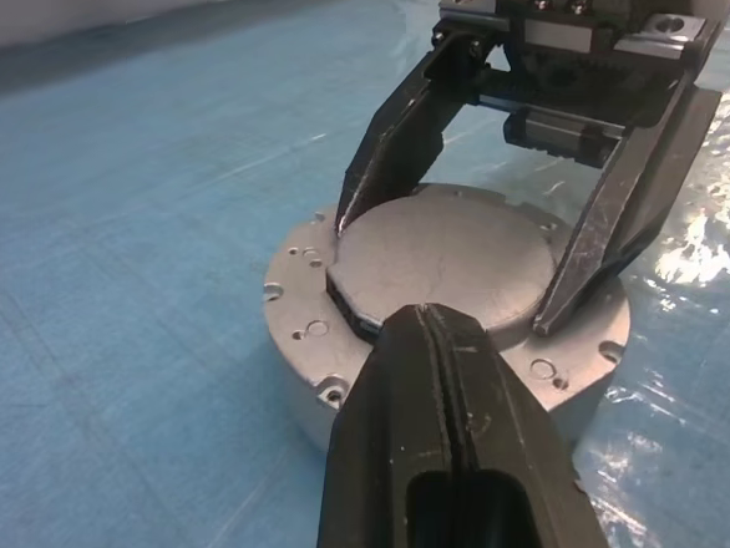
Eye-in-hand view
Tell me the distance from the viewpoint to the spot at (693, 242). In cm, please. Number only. 19.0
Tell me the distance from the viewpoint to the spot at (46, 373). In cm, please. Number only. 16.2
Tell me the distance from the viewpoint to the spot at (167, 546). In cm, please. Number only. 11.5
